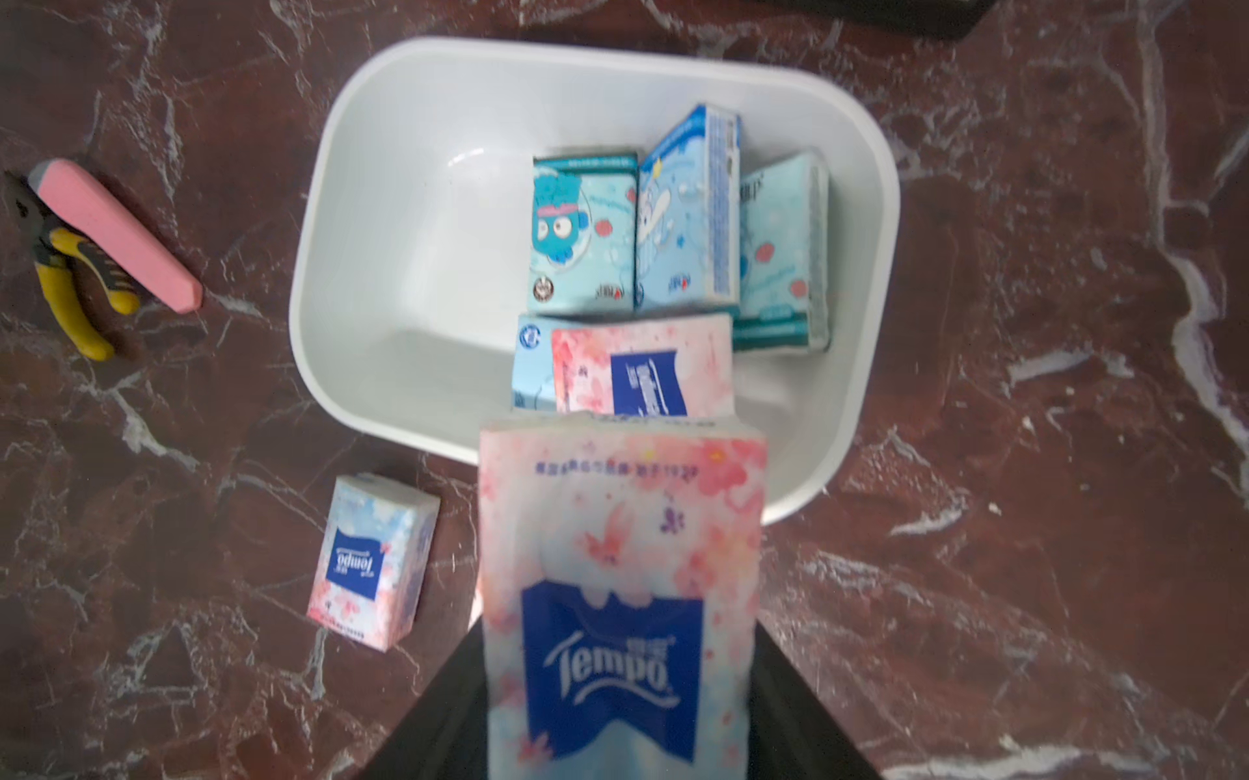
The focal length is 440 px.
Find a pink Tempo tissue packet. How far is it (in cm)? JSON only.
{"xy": [622, 505], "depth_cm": 7.3}
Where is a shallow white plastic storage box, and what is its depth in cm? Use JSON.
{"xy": [444, 117], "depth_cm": 22.6}
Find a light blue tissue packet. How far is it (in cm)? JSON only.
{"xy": [687, 174], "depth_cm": 17.9}
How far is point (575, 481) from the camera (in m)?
0.074
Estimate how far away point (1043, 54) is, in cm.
20.7
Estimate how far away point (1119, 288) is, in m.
0.200
